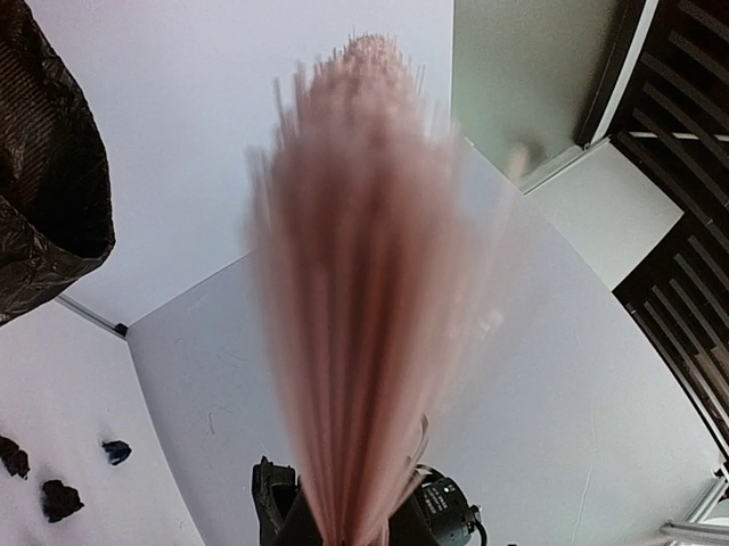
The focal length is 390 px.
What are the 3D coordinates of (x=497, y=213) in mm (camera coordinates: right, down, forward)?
(327, -121, 840)

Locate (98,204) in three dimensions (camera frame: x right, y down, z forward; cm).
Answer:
(-20.7, -5.0, 26.6)

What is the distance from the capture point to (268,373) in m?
0.731

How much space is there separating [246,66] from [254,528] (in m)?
0.785

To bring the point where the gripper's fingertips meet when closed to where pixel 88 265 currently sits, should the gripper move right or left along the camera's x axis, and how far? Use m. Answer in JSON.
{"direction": "left", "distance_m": 0.156}

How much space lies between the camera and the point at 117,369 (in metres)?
0.656

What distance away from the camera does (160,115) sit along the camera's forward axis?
0.494 m

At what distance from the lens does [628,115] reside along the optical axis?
57.60 inches

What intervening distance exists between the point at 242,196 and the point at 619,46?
5.068 feet

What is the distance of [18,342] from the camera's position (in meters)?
0.405

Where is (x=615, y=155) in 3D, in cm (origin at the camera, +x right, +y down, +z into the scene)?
(126.1, -53.5, 152.4)

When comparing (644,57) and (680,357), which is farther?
(680,357)

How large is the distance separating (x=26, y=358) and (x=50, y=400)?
70mm

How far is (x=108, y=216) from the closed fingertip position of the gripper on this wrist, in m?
0.261

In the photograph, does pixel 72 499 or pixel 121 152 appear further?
pixel 121 152

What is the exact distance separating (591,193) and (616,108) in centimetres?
43.3

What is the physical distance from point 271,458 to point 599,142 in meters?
1.872

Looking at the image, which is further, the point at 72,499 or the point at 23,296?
the point at 72,499

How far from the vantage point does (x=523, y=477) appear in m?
0.581

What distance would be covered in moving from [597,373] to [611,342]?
75 millimetres

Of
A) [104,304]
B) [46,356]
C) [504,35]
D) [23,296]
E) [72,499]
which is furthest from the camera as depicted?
[504,35]

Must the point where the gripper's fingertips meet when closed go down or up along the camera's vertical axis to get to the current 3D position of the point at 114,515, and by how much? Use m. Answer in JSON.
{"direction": "down", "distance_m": 0.297}

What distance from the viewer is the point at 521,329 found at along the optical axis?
27.97 inches

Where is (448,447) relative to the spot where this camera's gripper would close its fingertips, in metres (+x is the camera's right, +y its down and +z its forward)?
(0.169, 0.271, 0.535)

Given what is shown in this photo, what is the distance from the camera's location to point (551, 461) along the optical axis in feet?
1.919

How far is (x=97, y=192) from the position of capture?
27.5cm

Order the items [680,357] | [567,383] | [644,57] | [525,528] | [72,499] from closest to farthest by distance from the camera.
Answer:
[72,499] → [525,528] → [567,383] → [644,57] → [680,357]
